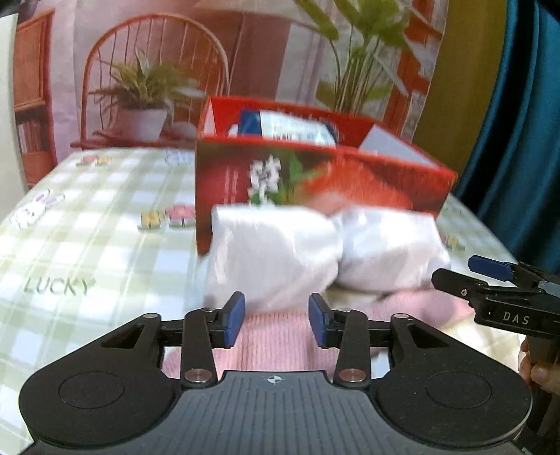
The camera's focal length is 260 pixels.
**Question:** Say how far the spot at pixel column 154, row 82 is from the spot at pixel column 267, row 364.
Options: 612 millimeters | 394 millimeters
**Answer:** 612 millimeters

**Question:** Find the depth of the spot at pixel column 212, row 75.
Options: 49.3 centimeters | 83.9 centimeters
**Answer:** 49.3 centimeters

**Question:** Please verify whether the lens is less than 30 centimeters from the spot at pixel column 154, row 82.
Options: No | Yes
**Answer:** No

